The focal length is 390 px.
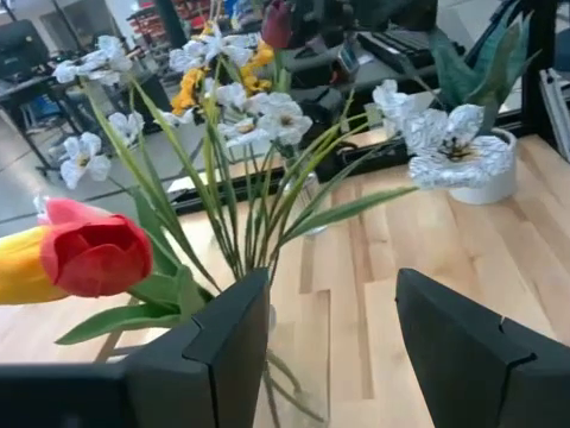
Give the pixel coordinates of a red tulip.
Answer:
(107,251)

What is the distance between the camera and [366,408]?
1.212ft

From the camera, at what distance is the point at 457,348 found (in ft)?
0.234

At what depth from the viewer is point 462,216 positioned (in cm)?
53.5

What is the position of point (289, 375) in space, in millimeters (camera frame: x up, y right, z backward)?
(-180, 5, -428)

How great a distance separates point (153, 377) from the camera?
0.133ft

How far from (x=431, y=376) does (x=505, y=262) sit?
0.433 meters

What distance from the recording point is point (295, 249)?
0.602 m

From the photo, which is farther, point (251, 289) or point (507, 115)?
point (507, 115)

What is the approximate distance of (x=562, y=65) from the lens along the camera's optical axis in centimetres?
187.5

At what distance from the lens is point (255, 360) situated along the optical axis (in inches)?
3.41

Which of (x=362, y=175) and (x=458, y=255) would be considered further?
(x=362, y=175)

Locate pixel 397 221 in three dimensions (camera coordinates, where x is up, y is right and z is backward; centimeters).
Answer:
(-1.2, 16.9, -57.4)

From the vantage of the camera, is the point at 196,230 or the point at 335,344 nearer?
the point at 335,344

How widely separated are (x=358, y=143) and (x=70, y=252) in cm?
68.0

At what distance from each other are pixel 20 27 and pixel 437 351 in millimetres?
4521

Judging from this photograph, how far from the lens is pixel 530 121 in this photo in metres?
0.620

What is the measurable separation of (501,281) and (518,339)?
1.396ft
